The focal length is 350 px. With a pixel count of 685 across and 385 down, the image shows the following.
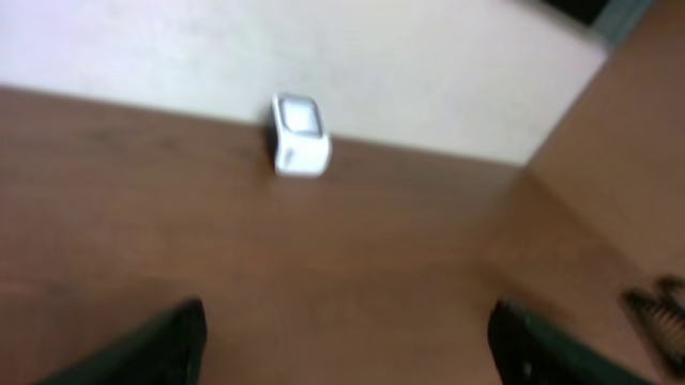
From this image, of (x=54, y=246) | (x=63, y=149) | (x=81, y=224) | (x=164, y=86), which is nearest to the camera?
(x=54, y=246)

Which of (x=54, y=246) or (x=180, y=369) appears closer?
(x=180, y=369)

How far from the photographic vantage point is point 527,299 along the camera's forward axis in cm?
56.9

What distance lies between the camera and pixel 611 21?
2.795 ft

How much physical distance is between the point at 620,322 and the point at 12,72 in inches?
41.69

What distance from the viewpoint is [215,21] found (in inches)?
20.76

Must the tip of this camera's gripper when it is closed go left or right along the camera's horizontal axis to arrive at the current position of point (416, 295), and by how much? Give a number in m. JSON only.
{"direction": "right", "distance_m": 0.100}

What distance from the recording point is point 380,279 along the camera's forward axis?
1.565ft

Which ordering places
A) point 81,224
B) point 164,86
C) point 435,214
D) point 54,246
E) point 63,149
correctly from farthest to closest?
point 435,214
point 164,86
point 63,149
point 81,224
point 54,246

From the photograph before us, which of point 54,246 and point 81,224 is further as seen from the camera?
point 81,224

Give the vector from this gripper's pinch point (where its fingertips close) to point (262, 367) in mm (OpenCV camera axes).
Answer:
(-78, 133, 235)

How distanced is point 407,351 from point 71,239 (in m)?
0.383

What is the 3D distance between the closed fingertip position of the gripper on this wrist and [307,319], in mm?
313

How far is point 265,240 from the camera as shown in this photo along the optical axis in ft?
1.480

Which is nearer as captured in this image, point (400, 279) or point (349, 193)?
point (400, 279)

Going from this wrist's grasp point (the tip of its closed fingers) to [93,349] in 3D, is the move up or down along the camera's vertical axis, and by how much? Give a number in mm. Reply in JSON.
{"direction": "down", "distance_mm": 98}

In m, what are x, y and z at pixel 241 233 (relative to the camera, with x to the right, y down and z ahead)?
(-0.133, 0.052, 0.443)

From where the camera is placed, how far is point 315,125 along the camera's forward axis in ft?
1.916

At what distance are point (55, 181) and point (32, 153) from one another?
2.19 inches

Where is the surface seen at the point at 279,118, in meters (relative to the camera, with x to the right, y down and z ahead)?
(-0.104, -0.119, 0.553)

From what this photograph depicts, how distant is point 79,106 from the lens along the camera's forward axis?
0.503 metres

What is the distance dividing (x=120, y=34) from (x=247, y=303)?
430 millimetres

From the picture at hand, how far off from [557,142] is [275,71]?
0.829 m

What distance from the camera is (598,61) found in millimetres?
875

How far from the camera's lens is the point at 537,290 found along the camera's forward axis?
60.0 cm

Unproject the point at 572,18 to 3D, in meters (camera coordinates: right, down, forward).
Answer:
(0.506, -0.390, 0.768)

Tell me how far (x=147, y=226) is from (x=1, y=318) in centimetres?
14.3
